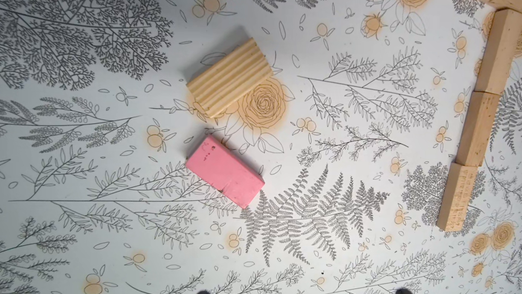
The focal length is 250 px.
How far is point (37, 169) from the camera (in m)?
0.183
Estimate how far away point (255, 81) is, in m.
0.199
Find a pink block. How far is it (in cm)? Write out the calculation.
Pixel: (211, 162)
Endpoints: (196, 149), (255, 195)
Span in the image = sqrt((255 - 196)**2 + (195 - 149)**2) = 75 px
Actual span ~ 5.9 cm
Distance = focal length * actual span / span in the image = 250 * 5.9 / 75 = 19.7 cm
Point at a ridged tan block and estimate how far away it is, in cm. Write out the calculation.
Pixel: (234, 76)
Endpoints: (198, 102), (264, 55)
Span in the image = sqrt((264 - 198)**2 + (102 - 55)**2) = 81 px
Actual span ~ 6.1 cm
Distance = focal length * actual span / span in the image = 250 * 6.1 / 81 = 18.8 cm
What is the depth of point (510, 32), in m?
0.255
